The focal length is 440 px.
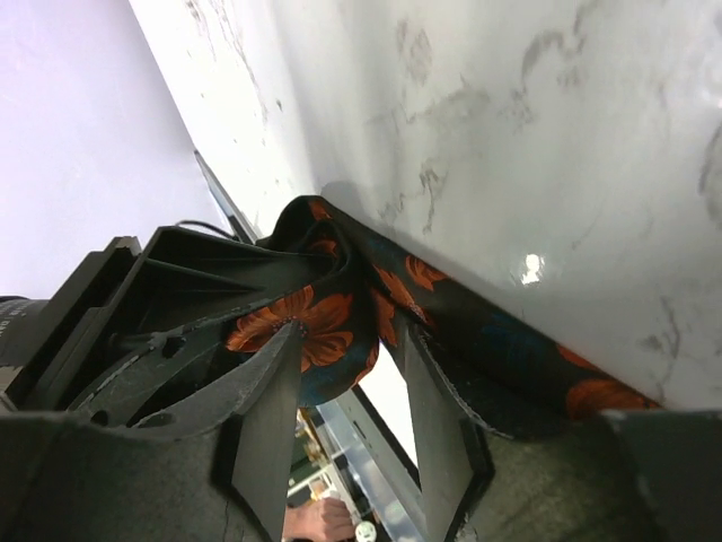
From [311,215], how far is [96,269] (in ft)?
0.306

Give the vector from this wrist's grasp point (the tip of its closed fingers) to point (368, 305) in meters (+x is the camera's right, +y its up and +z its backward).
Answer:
(0.006, 0.007, -0.032)

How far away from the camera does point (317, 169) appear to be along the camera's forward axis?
19.1 cm

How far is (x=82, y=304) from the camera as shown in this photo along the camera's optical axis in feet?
0.543

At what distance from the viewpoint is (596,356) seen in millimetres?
86

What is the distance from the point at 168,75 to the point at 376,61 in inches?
21.73

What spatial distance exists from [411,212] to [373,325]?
0.069 metres

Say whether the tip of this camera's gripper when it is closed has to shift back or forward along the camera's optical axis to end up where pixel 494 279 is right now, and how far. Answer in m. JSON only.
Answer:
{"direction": "back", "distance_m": 0.043}

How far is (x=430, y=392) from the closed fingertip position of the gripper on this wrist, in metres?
0.055

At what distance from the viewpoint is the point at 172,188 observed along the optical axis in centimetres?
81.3

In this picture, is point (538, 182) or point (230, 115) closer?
point (538, 182)

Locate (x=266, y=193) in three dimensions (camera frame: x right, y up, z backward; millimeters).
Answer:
(-69, 58, -329)

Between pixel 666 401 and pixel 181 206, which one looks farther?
pixel 181 206

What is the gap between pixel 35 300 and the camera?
184 millimetres

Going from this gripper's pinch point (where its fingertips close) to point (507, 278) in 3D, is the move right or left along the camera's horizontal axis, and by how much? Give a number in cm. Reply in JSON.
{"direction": "right", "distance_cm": 3.6}

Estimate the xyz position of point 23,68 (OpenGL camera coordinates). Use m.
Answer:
(-0.468, 0.284, -0.609)

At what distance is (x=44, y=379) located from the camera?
5.64 inches

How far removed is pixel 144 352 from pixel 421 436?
0.328ft

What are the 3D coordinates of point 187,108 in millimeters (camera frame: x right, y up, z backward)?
(-211, 201, -541)

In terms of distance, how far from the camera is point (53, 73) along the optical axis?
0.630m

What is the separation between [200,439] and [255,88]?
0.201 m

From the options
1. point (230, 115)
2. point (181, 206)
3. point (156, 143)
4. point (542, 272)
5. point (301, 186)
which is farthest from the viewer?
point (181, 206)

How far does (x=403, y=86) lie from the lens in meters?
0.102

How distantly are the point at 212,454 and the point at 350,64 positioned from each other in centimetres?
10.3

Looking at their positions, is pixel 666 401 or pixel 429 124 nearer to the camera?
pixel 666 401

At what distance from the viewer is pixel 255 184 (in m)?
0.358

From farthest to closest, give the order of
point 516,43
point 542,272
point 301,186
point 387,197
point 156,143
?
point 156,143 > point 301,186 > point 387,197 > point 542,272 > point 516,43
